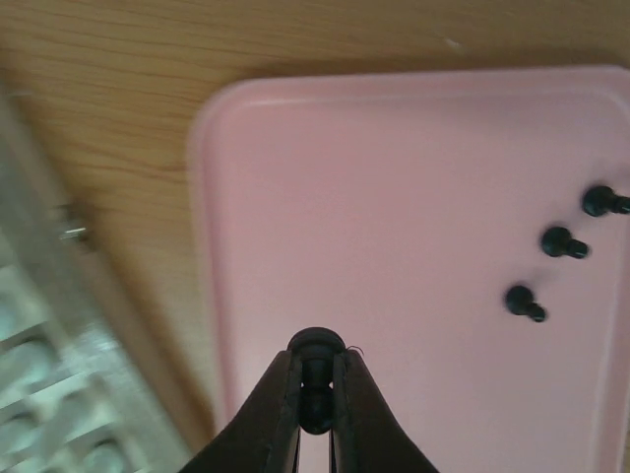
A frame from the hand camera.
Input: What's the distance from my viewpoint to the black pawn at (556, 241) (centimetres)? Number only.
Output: 19.1
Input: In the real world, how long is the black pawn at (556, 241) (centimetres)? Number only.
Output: 2.1
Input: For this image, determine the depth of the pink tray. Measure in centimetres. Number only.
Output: 19.5
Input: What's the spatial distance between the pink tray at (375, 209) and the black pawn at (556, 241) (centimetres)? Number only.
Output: 9.2
